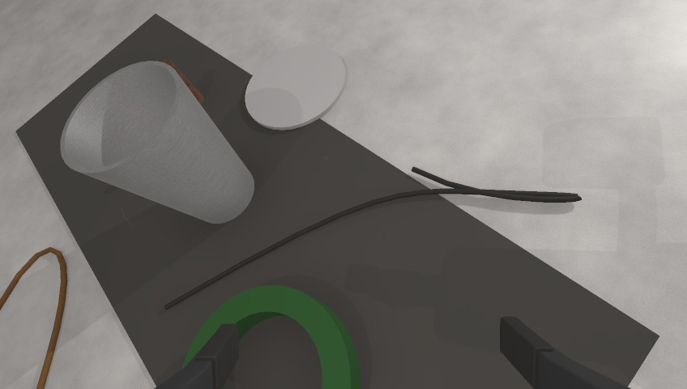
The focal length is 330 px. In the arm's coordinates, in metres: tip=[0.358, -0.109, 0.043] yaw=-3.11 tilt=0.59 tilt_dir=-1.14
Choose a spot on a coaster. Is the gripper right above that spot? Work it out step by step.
Coaster: pixel (296, 87)
Where the gripper would land: (392, 344)
Error right in the image ≈ -0.070 m
Error up in the image ≈ 0.227 m
Image right, in the arm's axes = (cos(yaw), sin(yaw)) = (cos(-3.11), sin(-3.11)) = (-1.000, -0.032)
Image up, in the arm's axes = (-sin(yaw), cos(yaw)) = (0.032, -1.000)
Move = error right × image right + error up × image up = -0.070 × (-1.000, -0.032) + 0.227 × (0.032, -1.000) = (0.077, -0.225) m
New position = tip + move = (0.358, -0.109) + (0.077, -0.225) = (0.435, -0.334) m
Distance to move = √(0.077² + (-0.225)²) = 0.238 m
Lined up (within 0.02 m)? 0.238 ≥ 0.02, so no
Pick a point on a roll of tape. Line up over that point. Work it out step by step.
Roll of tape: pixel (303, 311)
Where the gripper would land: (392, 344)
Error right in the image ≈ -0.049 m
Error up in the image ≈ 0.020 m
Image right, in the arm's axes = (cos(yaw), sin(yaw)) = (cos(-3.11), sin(-3.11)) = (-1.000, -0.032)
Image up, in the arm's axes = (-sin(yaw), cos(yaw)) = (0.032, -1.000)
Move = error right × image right + error up × image up = -0.049 × (-1.000, -0.032) + 0.020 × (0.032, -1.000) = (0.050, -0.018) m
New position = tip + move = (0.358, -0.109) + (0.050, -0.018) = (0.408, -0.127) m
Distance to move = √(0.050² + (-0.018)²) = 0.053 m
Lined up before moving (within 0.02 m)? 0.053 ≥ 0.02, so no
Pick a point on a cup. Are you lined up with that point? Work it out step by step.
Cup: pixel (172, 156)
Where the gripper would land: (392, 344)
Error right in the image ≈ -0.106 m
Error up in the image ≈ 0.099 m
Image right, in the arm's axes = (cos(yaw), sin(yaw)) = (cos(-3.11), sin(-3.11)) = (-1.000, -0.032)
Image up, in the arm's axes = (-sin(yaw), cos(yaw)) = (0.032, -1.000)
Move = error right × image right + error up × image up = -0.106 × (-1.000, -0.032) + 0.099 × (0.032, -1.000) = (0.109, -0.096) m
New position = tip + move = (0.358, -0.109) + (0.109, -0.096) = (0.467, -0.205) m
Distance to move = √(0.109² + (-0.096)²) = 0.145 m
Lined up (within 0.02 m)? 0.145 ≥ 0.02, so no
